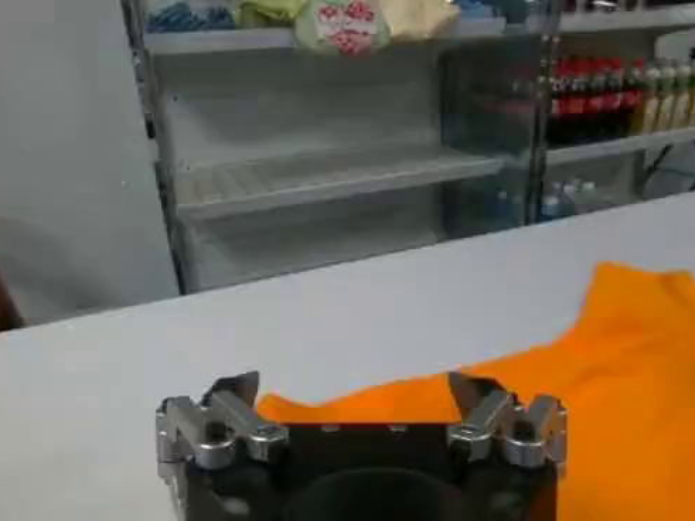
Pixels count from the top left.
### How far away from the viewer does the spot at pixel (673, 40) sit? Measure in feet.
~6.3 ft.

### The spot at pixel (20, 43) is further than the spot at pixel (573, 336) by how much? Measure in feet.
~2.9 ft.

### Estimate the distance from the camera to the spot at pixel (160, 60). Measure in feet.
~4.2 ft.

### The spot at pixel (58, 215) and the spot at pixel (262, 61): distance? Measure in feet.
~2.7 ft.

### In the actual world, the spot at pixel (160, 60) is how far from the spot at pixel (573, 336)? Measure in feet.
~4.2 ft.

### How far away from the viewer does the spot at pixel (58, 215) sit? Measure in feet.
~4.9 ft.

